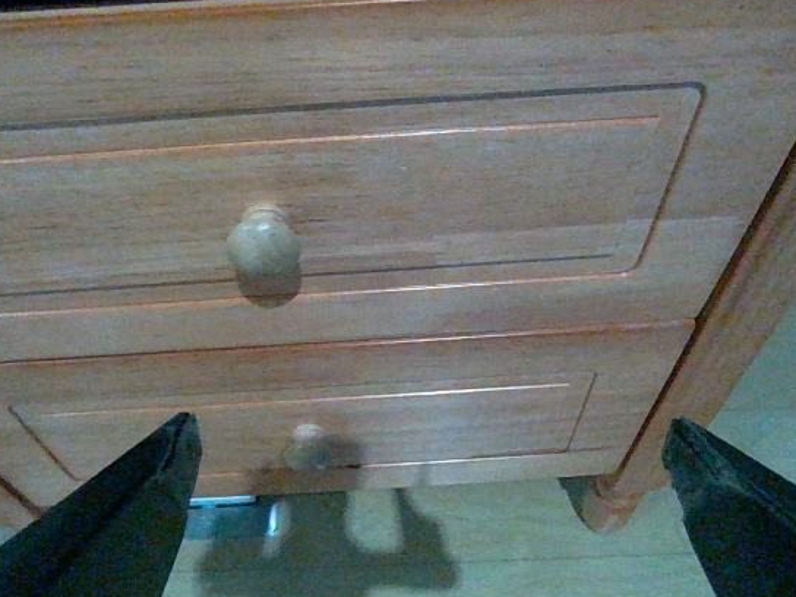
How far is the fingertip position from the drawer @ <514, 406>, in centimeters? About 21.0 cm from the drawer @ <514, 406>.
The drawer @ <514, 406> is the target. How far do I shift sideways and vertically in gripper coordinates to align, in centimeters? It's 6.1 cm to the right and 12.2 cm down in the gripper's frame.
